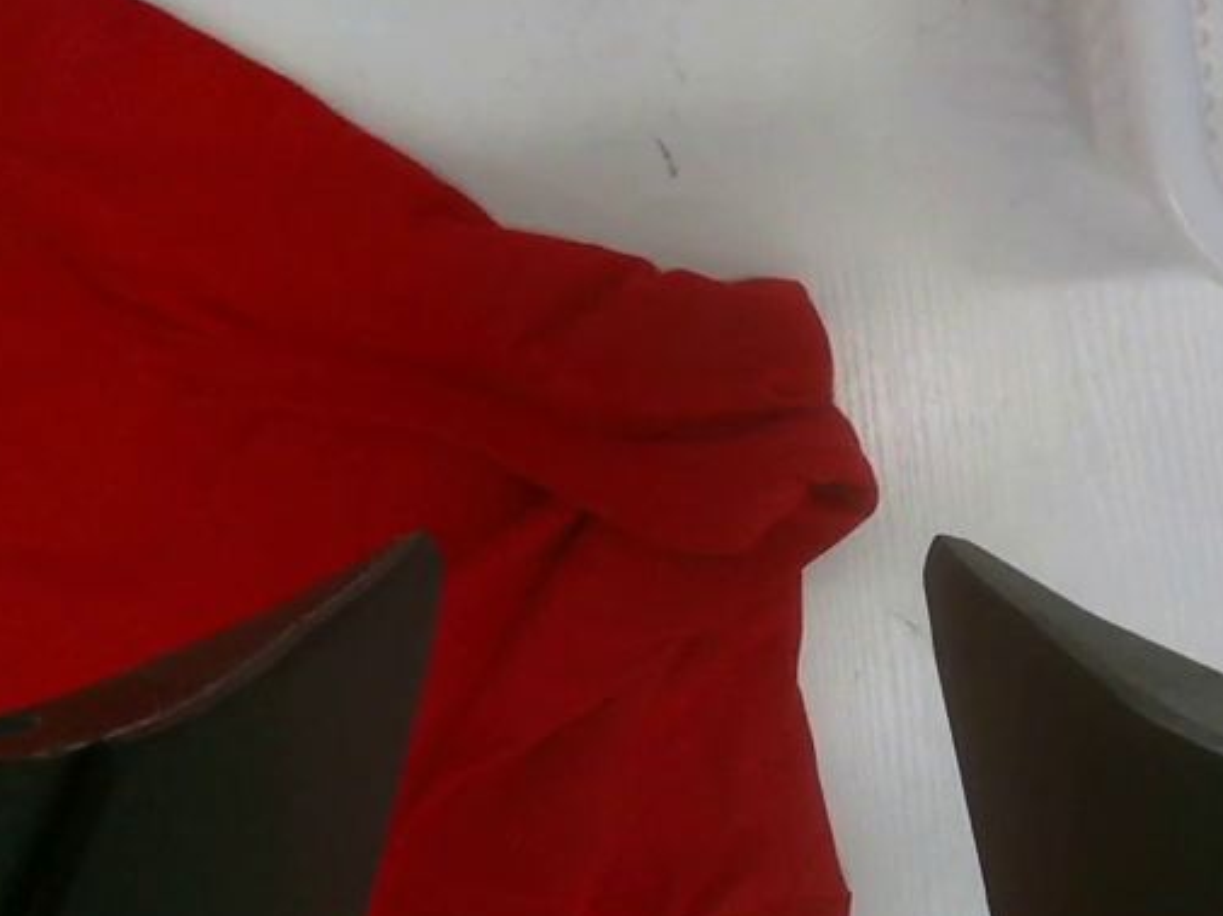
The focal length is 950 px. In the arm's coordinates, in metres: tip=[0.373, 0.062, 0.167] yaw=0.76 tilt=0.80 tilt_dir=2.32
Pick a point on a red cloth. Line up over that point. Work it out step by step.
Red cloth: pixel (221, 350)
Spot straight below the gripper: (680, 484)
Error right in the image: about -0.142 m
Error up in the image: about 0.040 m
Image right, in the arm's axes = (cos(yaw), sin(yaw)) = (cos(0.76), sin(0.76)) = (0.725, 0.689)
Image up, in the arm's axes = (-sin(yaw), cos(yaw)) = (-0.689, 0.725)
Move = error right * image right + error up * image up = -0.142 * (0.725, 0.689) + 0.040 * (-0.689, 0.725) = (-0.131, -0.069) m
Target = tip + move = (0.373, 0.062) + (-0.131, -0.069) = (0.242, -0.007) m
Distance to move = sqrt((-0.131)^2 + (-0.069)^2) = 0.148 m
Lined up already (within 0.02 m)? 0.148 >= 0.02, so no
